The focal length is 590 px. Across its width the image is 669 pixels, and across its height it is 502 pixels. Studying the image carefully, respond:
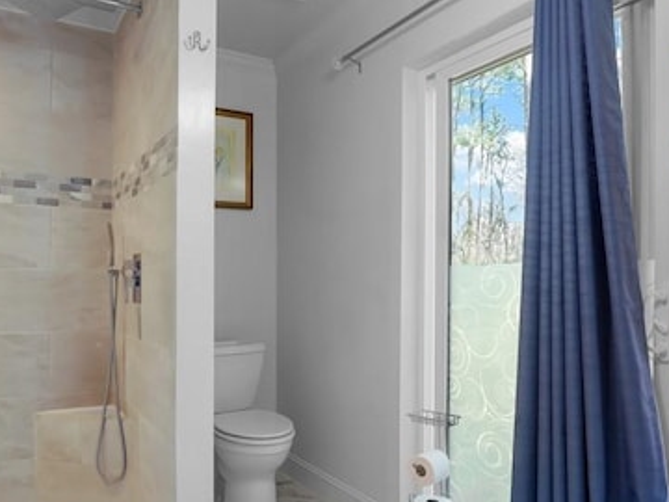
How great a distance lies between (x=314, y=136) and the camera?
3.06 meters

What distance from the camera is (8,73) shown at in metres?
2.60

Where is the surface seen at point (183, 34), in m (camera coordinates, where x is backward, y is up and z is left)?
(-1.91, 0.69, 0.49)

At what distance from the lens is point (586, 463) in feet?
5.06

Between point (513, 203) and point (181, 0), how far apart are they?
131cm

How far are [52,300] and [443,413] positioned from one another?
1.81 metres

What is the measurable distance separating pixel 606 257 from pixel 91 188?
2246 millimetres

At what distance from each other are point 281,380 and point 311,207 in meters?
1.01

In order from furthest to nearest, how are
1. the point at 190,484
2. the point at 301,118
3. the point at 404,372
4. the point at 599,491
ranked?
the point at 301,118 > the point at 404,372 > the point at 190,484 > the point at 599,491

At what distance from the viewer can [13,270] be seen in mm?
2563

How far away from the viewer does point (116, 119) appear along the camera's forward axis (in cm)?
278

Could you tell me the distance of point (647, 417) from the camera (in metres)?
1.48

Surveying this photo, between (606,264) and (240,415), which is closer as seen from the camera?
(606,264)

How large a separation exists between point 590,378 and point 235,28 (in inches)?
92.0

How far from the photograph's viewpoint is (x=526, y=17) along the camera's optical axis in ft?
6.67

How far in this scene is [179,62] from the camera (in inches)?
75.5

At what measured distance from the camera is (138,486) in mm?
2288

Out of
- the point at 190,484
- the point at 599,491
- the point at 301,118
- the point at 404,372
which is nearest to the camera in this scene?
the point at 599,491

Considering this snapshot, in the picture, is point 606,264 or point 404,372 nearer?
point 606,264

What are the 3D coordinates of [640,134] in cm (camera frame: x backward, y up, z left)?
(-173, 32, -86)

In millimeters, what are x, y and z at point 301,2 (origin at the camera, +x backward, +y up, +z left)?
(-2734, 1117, 153)

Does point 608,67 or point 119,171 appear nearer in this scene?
point 608,67

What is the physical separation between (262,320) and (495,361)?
1567 mm
